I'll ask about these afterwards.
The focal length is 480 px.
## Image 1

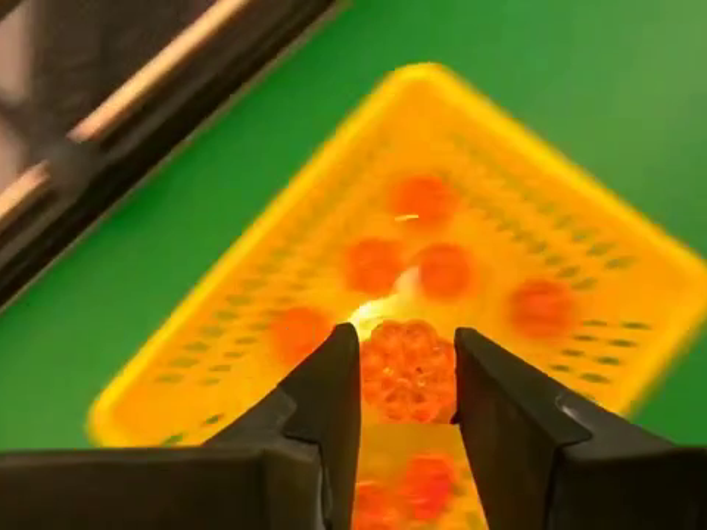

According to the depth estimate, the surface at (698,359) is 17 centimetres from the camera.
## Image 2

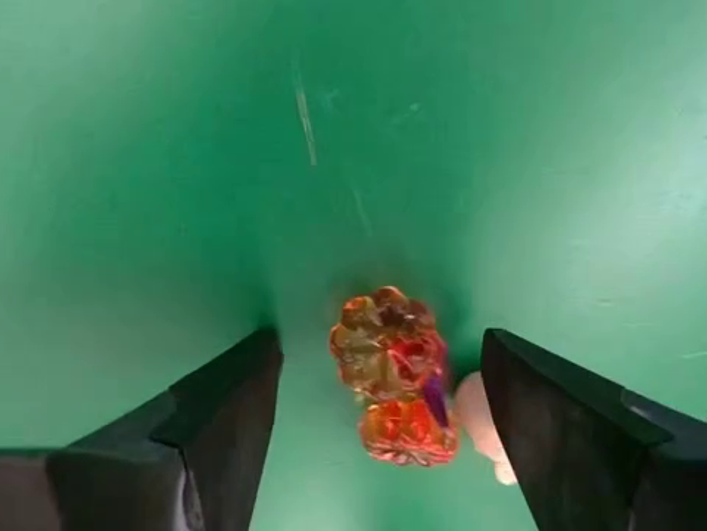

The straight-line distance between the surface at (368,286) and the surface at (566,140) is 5 centimetres.
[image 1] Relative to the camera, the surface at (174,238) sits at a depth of 20 centimetres.
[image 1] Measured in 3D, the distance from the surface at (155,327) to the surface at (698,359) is 21 centimetres.
